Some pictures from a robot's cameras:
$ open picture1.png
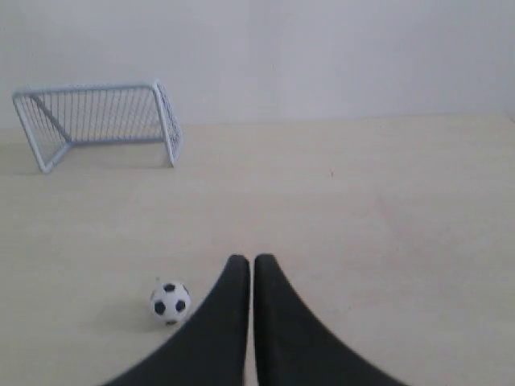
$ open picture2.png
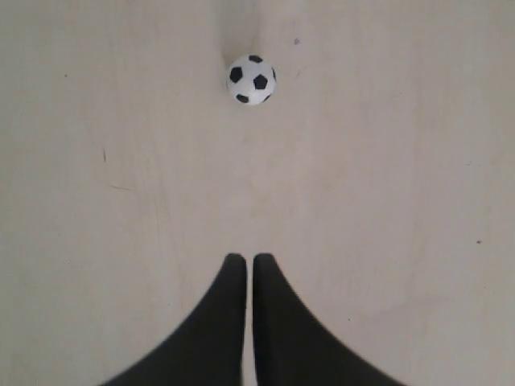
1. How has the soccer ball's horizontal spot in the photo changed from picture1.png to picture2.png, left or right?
right
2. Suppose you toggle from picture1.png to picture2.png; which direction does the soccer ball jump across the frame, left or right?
right
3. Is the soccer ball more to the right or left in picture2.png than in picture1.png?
right
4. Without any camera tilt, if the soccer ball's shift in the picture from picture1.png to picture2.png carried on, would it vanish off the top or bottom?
top
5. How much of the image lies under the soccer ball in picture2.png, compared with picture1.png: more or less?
more
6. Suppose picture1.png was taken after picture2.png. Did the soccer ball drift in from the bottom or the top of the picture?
the top
